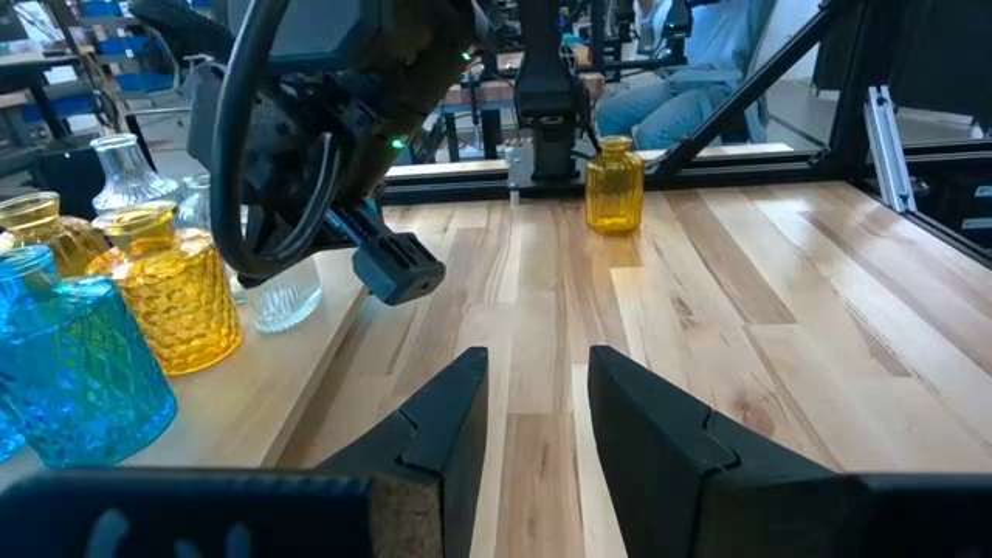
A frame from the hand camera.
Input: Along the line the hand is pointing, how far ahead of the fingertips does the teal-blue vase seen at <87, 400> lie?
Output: 11.2 cm more.
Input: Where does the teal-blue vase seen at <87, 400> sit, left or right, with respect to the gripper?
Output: Left for the teal-blue vase seen at <87, 400>.
